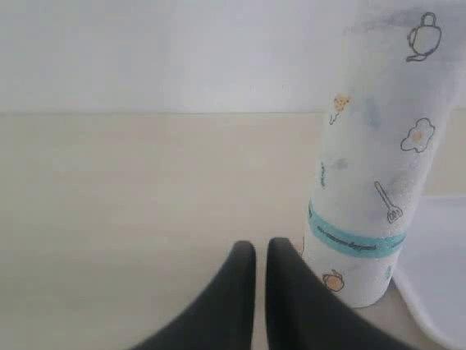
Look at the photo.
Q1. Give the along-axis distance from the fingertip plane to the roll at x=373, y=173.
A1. 15.3 centimetres

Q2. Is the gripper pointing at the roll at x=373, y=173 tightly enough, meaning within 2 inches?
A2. no

